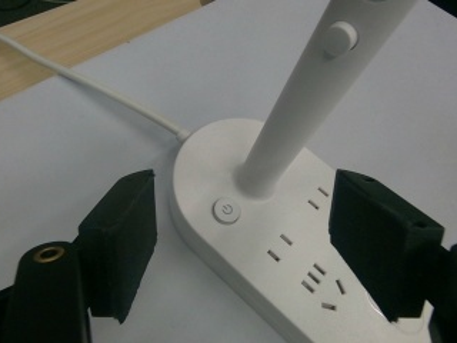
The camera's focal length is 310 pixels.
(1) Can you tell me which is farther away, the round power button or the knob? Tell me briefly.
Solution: The round power button is more distant.
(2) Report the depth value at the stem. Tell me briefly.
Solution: 12.3 centimetres or so.
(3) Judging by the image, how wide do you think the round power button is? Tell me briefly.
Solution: Around 1.6 centimetres across.
